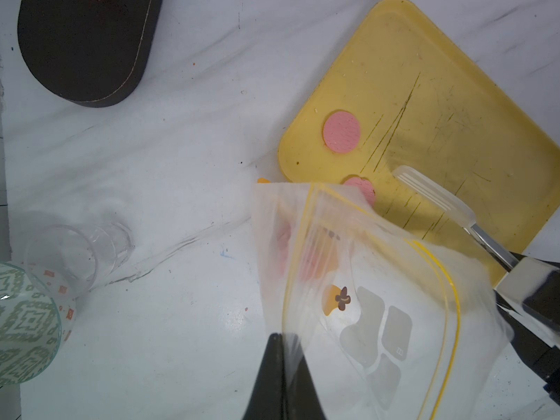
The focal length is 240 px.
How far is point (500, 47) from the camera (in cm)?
27.0
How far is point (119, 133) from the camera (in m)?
0.26
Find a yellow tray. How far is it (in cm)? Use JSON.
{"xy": [459, 109], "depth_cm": 27.2}
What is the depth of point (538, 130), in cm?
27.4
